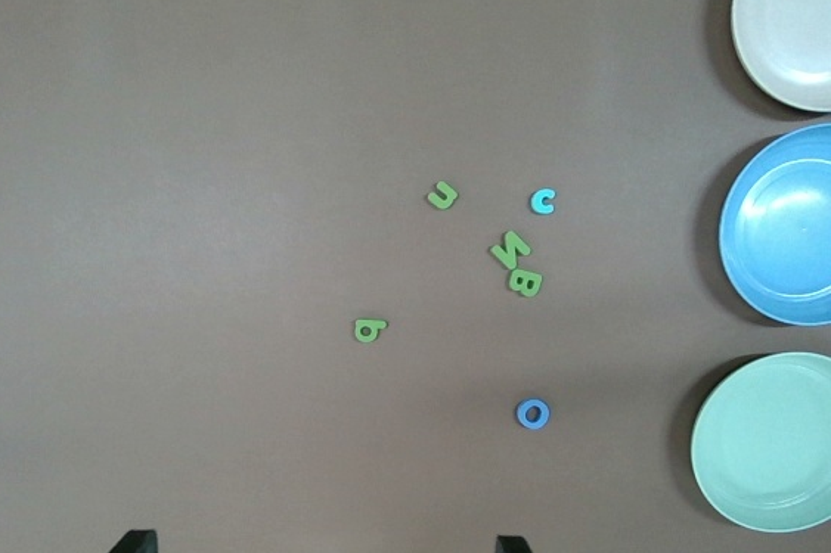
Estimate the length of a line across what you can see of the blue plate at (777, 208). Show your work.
True size: about 17.8 cm
Edges: (775, 140), (775, 319)
Apparent size = 319 - 140 = 179 px
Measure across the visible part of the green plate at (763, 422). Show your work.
True size: about 19.0 cm
Edges: (761, 359), (761, 530)
Apparent size = 530 - 359 = 171 px
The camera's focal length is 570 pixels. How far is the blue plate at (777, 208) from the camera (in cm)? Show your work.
Depth = focal length * true size / apparent size = 570 * 17.8 / 179 = 56.7 cm
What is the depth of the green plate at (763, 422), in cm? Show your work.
Depth = focal length * true size / apparent size = 570 * 19.0 / 171 = 63.3 cm
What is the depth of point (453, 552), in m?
0.655
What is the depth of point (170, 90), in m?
0.586
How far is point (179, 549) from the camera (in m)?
0.663
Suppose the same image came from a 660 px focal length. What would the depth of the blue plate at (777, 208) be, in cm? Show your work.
Depth = focal length * true size / apparent size = 660 * 17.8 / 179 = 65.6 cm
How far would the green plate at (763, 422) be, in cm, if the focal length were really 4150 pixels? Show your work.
Depth = focal length * true size / apparent size = 4150 * 19.0 / 171 = 461.1 cm
